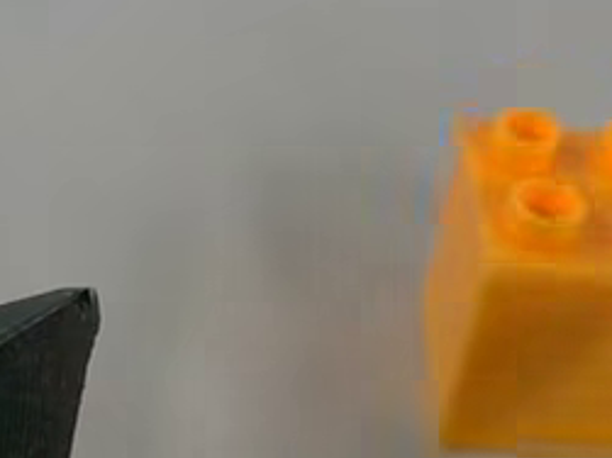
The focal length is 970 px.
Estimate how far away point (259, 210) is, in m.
0.173
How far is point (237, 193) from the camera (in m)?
0.176
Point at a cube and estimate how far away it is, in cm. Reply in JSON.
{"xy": [566, 278], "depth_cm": 12.5}
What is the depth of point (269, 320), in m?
0.156
